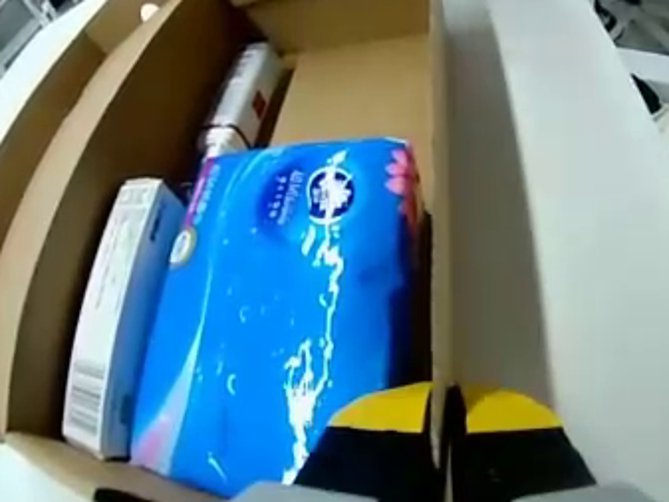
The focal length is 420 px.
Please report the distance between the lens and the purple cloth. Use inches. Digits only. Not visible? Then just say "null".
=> null
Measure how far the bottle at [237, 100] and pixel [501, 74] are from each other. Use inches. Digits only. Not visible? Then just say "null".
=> 6.3
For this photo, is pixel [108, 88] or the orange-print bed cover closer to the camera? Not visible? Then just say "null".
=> null
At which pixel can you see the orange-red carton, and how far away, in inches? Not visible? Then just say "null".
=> null
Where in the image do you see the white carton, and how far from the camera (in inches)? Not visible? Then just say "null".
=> [118, 310], 5.7 in
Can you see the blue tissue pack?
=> Yes.
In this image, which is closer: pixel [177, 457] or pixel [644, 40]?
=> pixel [177, 457]
